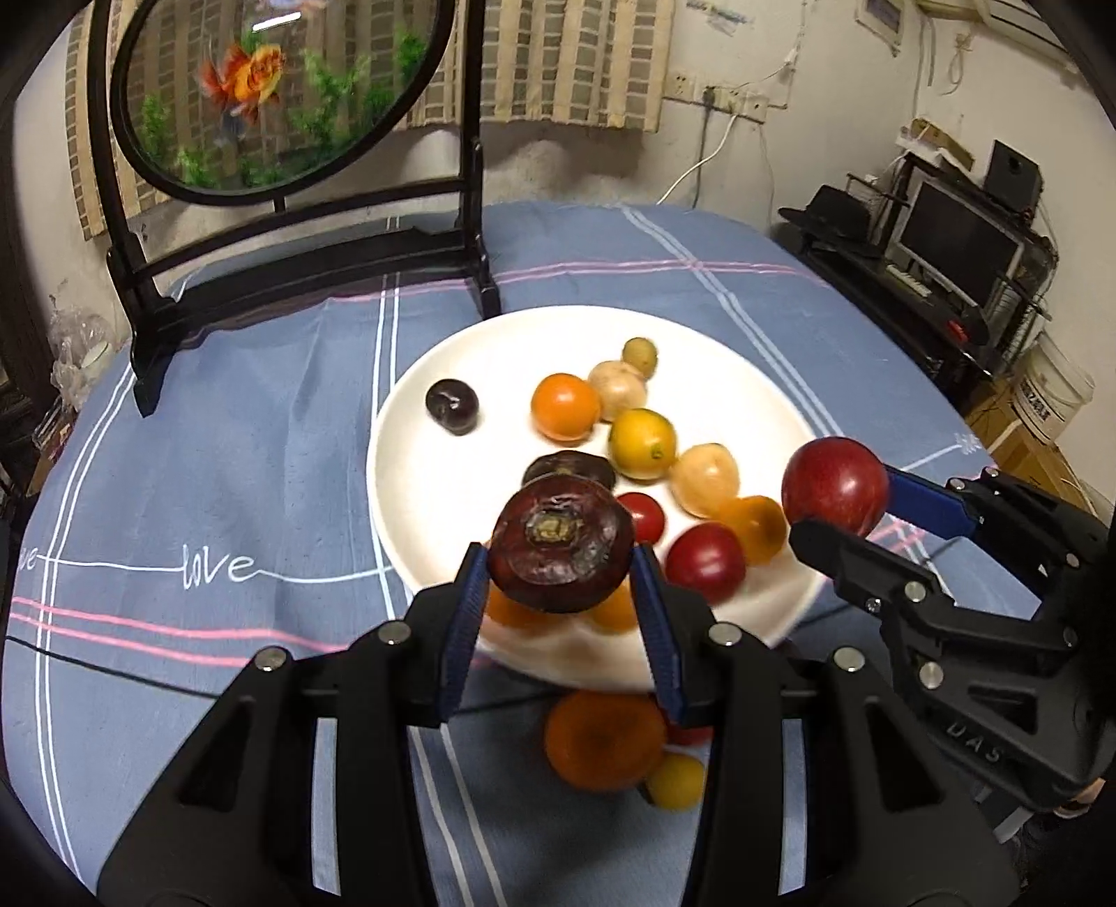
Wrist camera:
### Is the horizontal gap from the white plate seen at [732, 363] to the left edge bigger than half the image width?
Yes

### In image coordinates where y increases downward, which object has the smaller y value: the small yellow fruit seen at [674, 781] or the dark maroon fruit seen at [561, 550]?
The dark maroon fruit

